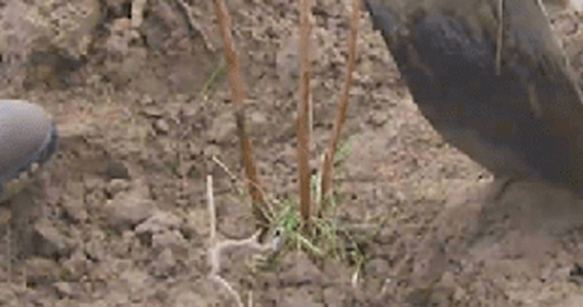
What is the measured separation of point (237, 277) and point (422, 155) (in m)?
0.53

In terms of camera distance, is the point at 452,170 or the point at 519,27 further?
the point at 452,170

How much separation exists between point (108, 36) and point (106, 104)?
0.16 meters

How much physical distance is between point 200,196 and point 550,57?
31.5 inches

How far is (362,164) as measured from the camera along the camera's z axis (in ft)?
8.54

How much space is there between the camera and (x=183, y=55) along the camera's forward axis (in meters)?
2.83

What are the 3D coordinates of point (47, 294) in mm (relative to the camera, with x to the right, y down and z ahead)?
(-422, 244, 2209)

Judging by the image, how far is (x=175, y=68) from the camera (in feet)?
9.30

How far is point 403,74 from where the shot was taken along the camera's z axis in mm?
2283

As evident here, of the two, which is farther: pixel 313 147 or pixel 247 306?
pixel 313 147

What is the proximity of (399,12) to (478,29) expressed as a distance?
0.46ft

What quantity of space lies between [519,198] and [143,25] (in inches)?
38.6

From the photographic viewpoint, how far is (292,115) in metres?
2.77

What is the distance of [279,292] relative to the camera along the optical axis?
2.22 meters

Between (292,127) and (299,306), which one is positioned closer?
(299,306)

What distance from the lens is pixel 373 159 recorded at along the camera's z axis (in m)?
2.61

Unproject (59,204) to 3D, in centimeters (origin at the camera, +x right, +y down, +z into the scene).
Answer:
(-44, 10, 242)

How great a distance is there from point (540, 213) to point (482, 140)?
0.17 metres

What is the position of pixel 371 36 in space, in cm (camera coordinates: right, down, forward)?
(19, -27, 294)

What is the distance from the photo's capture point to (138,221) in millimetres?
2395

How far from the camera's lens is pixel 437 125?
2.33 meters
